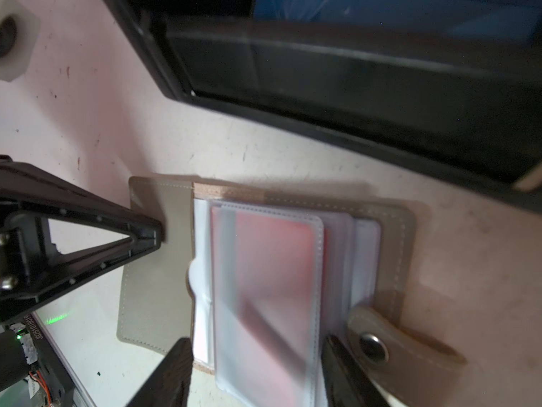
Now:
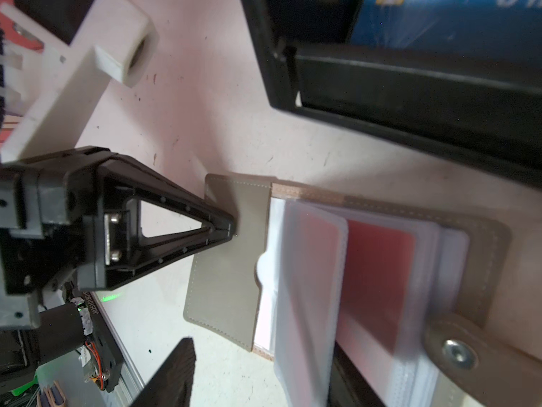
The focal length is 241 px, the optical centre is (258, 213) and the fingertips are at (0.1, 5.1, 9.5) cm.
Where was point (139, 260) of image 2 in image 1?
[43, 284]
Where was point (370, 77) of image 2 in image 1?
[243, 55]
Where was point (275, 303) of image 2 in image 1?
[209, 312]
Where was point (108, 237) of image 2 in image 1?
out of view
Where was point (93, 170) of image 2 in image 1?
out of view
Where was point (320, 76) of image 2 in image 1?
[199, 56]
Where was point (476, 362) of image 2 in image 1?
[386, 356]
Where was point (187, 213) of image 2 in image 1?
[100, 224]
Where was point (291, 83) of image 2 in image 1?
[171, 66]
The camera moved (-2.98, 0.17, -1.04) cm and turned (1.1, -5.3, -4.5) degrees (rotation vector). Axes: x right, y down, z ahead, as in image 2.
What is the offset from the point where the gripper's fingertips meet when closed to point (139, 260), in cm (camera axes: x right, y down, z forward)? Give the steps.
In image 1: (43, 284)
Lens distortion: small
With the camera's turn undone = (43, 284) rotated by (-1.1, 5.3, 4.5) degrees = (75, 269)
Parallax in x = 75 - 139 = -64 px
Pixels from centre = 75 - 258 = -183 px
Depth = (focal length * move right - pixels from centre * move ahead) / parallax = (241 * (-2.98) - (-183) * (-1.04)) / (-64) = (-718.18 - 190.32) / (-64) = -908.5 / (-64) = 14.2 cm
Right of the camera ≈ -7.0 cm
Down from the camera ≈ 2.6 cm
Offset = (right, down, depth) - fingertips = (-7.0, 2.6, 14.2) - (0.1, 5.1, 9.5) = (-7.1, -2.5, 4.7) cm
If I closed now, would that point be between the fingertips? no
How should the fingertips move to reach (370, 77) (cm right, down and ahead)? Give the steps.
In image 1: (243, 55)
Lens distortion: small
With the camera's turn undone = (243, 55) rotated by (-1.1, 5.3, 4.5) degrees = (277, 62)
Parallax in x = 277 - 370 = -93 px
Pixels from centre = 277 - 258 = 19 px
Depth = (focal length * move right - pixels from centre * move ahead) / parallax = (241 * (-2.98) - 19 * (-1.04)) / (-93) = (-718.18 - (-19.76)) / (-93) = -698.42 / (-93) = 7.5 cm
Right of the camera ≈ 3.5 cm
Down from the camera ≈ -4.0 cm
Offset = (right, down, depth) - fingertips = (3.5, -4.0, 7.5) - (0.1, 5.1, 9.5) = (3.4, -9.1, -2.0) cm
If I closed now, would that point be between the fingertips? no
